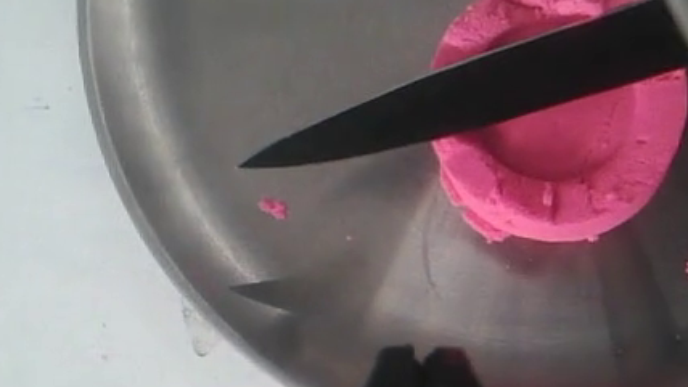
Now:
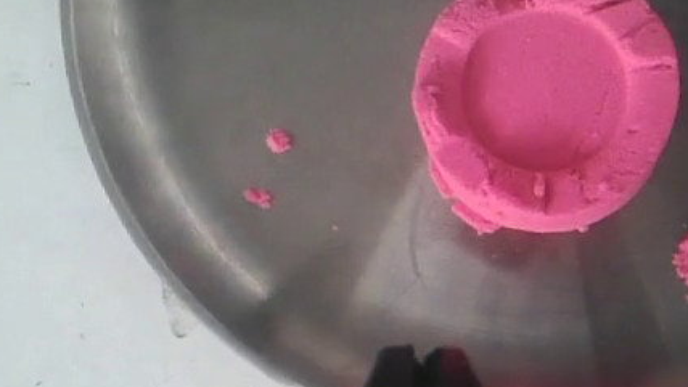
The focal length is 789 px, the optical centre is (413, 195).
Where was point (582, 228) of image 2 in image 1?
[592, 238]
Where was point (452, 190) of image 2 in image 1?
[462, 198]
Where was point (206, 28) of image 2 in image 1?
[220, 43]
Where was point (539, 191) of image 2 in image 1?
[547, 201]
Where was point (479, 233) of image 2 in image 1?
[489, 241]
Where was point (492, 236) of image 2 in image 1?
[502, 245]
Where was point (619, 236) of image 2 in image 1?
[633, 244]
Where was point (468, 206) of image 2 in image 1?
[478, 215]
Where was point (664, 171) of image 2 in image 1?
[678, 177]
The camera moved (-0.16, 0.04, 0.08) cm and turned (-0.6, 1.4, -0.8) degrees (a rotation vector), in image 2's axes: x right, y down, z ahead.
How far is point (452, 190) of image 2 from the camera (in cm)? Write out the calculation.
Match in image 1: (462, 198)
Lens distortion: small
Corrected for the turn = (462, 198) rotated by (0.6, -1.4, 0.8) degrees = (443, 190)
Shift in x = 443 - 452 = -9 px, too small to triangulate
Depth ~ 20.5 cm
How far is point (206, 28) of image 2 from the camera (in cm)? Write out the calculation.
Match in image 1: (220, 43)
Lens distortion: small
Corrected for the turn = (220, 43) rotated by (0.6, -1.4, 0.8) degrees = (201, 31)
Shift in x = 201 - 206 = -5 px, too small to triangulate
Depth ~ 23.1 cm
